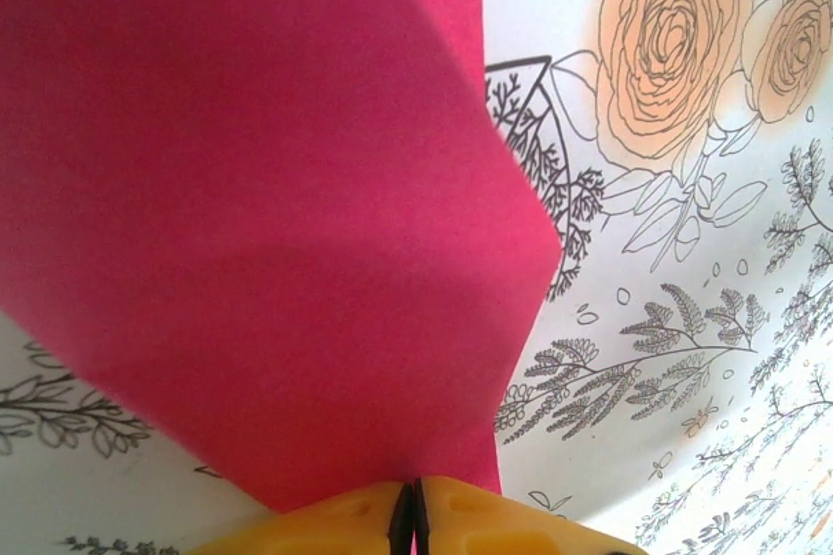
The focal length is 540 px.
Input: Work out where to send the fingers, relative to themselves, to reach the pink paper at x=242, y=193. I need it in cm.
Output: left by 1.9; up by 5.7; back by 1.2
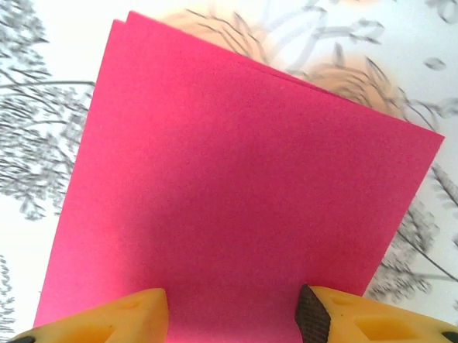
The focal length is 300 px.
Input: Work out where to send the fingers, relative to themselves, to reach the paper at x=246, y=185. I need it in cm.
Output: right by 0.3; up by 3.5; forward by 0.9
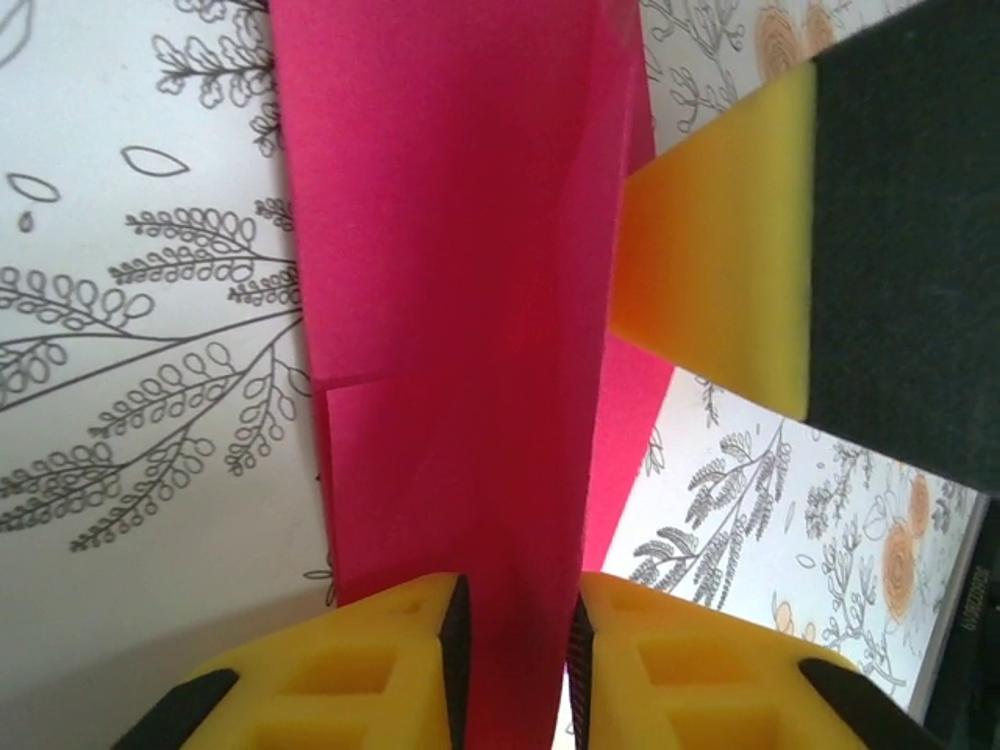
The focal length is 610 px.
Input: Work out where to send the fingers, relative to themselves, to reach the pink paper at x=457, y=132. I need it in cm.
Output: left by 1.0; up by 6.4; forward by 4.1
